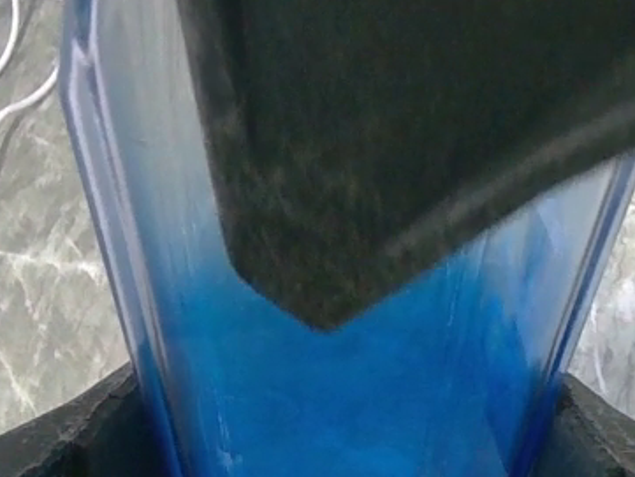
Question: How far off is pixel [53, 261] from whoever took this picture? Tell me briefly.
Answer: The range from the camera to pixel [53, 261] is 15.4 inches.

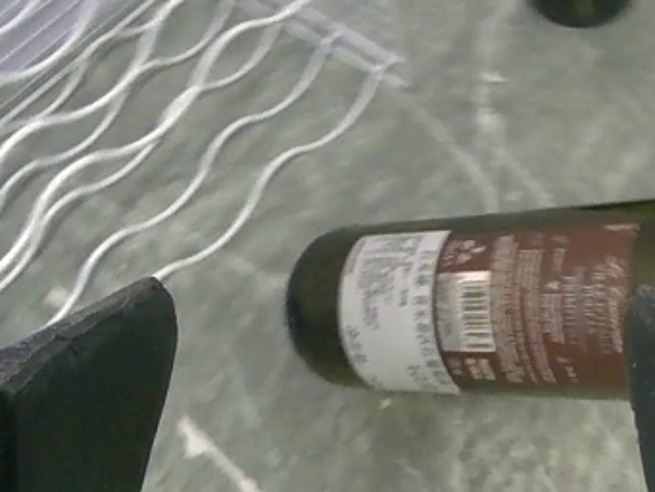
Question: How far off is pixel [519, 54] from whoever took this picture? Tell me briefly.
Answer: The range from the camera to pixel [519, 54] is 19.3 inches.

